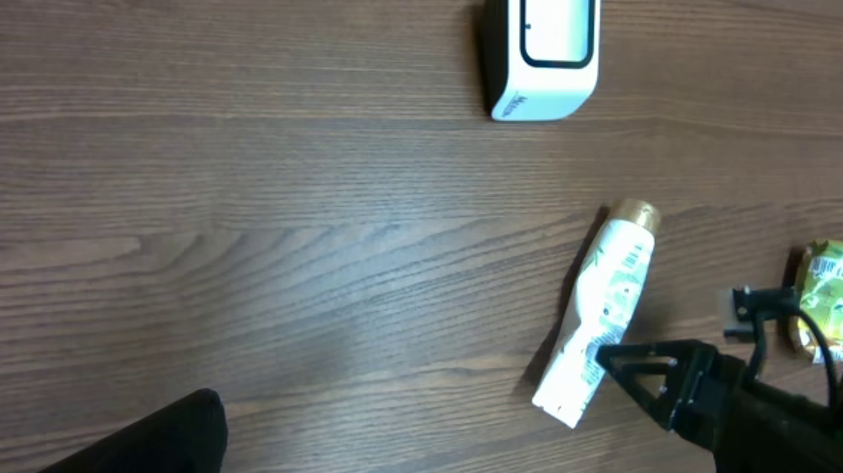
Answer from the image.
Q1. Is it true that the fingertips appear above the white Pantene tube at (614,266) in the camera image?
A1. No

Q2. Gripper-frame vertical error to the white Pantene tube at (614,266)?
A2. Down 12.4 centimeters

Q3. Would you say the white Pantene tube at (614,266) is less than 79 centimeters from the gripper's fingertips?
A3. Yes

